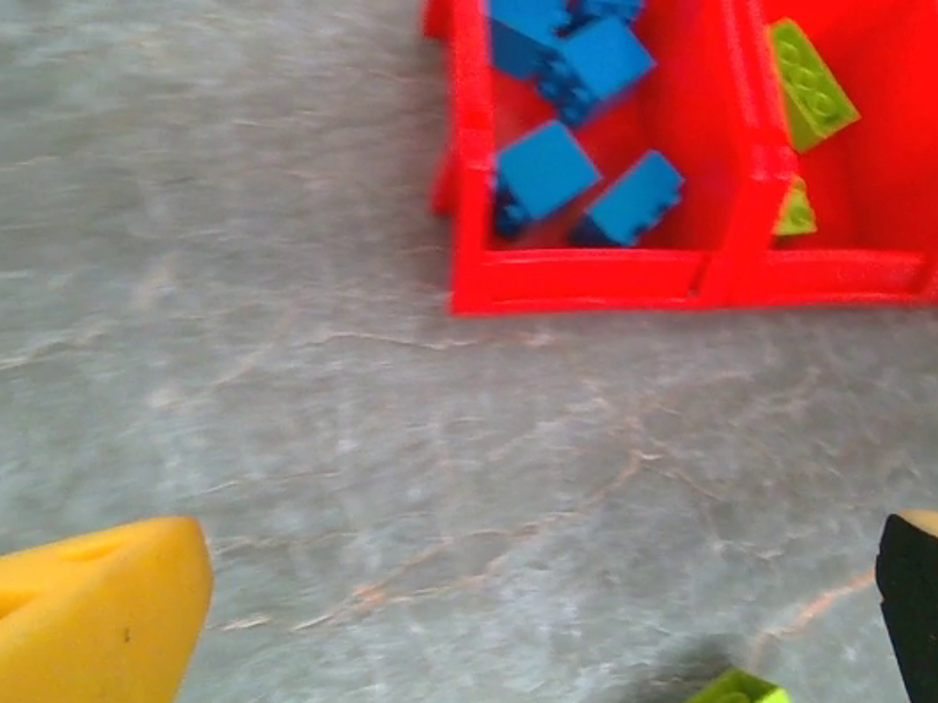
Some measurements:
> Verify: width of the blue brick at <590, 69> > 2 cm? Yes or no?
Yes
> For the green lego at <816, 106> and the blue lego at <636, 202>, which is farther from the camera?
The green lego is further away.
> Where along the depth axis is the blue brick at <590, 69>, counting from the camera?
Around 0.310 m.
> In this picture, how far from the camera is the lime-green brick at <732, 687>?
0.283 m from the camera.
